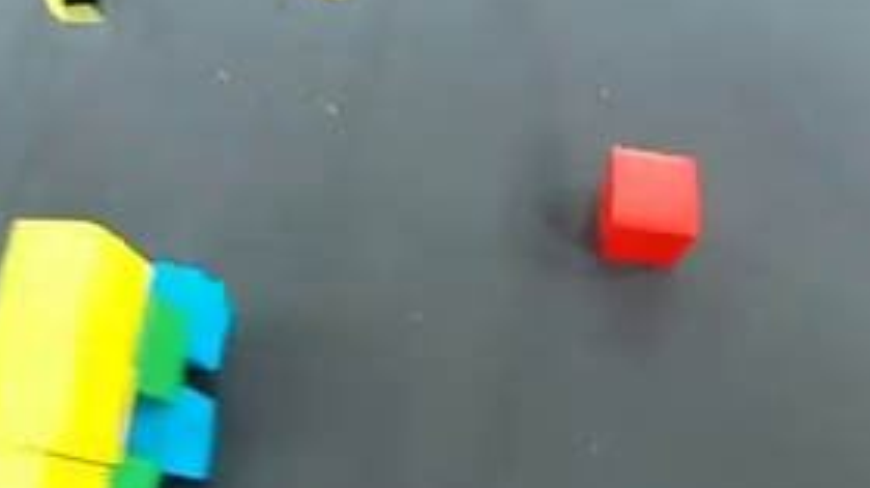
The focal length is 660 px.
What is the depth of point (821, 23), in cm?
25.1
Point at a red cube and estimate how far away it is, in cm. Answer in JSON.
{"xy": [654, 200], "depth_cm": 20.4}
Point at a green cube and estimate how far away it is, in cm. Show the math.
Location: (163, 346)
Endpoints: (161, 303), (161, 399)
Apparent size = 399 - 303 = 96 px
Actual size ~ 3.0 cm
Depth = focal length * actual size / apparent size = 660 * 3.0 / 96 = 20.6 cm
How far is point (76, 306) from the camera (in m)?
0.153
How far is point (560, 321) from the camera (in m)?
0.229
